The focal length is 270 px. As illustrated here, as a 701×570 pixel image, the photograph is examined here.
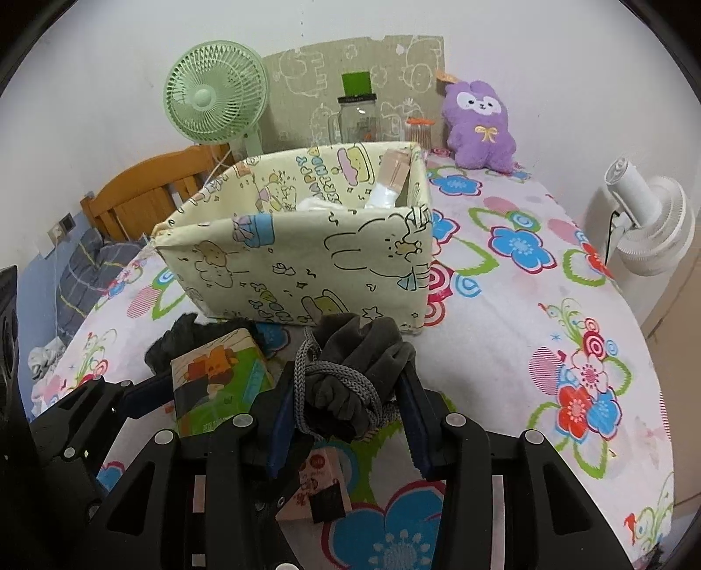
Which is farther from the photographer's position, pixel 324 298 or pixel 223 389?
pixel 324 298

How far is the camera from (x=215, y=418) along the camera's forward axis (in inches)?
4.02

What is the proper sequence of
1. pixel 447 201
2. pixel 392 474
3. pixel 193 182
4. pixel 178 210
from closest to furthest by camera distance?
1. pixel 392 474
2. pixel 178 210
3. pixel 447 201
4. pixel 193 182

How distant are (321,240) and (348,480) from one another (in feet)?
0.437

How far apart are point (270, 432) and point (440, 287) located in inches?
7.26

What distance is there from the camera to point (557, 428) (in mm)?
119

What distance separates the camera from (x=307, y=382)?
0.332 ft

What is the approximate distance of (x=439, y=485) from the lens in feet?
0.380

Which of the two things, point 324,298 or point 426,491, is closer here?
point 426,491

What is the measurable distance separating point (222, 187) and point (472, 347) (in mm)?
263

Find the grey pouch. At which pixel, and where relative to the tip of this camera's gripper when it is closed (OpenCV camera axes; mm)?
(355, 373), offset (2, -9, -29)

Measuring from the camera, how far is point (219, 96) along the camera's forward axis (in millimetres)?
317

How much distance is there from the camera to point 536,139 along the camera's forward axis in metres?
0.435

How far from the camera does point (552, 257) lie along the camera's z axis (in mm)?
227

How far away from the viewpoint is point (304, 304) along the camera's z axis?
18.3 cm

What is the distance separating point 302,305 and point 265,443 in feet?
0.398

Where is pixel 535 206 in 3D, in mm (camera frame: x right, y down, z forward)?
(271, -136, 305)

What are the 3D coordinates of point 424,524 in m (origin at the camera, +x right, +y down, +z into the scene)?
(0.040, 0.117, 0.101)
